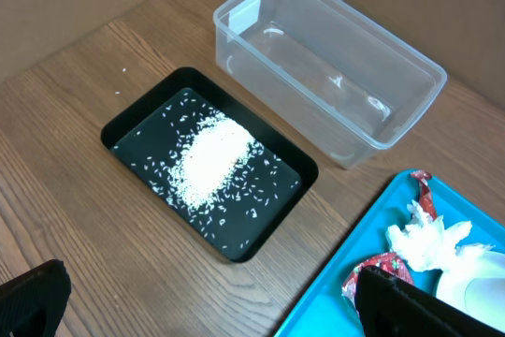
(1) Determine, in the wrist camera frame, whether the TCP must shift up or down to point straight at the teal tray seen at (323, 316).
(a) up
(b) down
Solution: (b)
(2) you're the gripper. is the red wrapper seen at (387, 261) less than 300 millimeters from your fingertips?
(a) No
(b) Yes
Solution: (a)
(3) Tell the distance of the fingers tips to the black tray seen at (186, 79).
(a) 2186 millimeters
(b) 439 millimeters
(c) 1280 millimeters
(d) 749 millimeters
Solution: (b)
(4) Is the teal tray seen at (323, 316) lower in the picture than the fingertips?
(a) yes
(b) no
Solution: (a)
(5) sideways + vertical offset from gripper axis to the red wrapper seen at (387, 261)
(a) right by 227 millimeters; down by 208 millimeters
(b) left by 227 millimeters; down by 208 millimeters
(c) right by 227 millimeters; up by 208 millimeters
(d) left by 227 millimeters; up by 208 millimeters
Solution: (a)
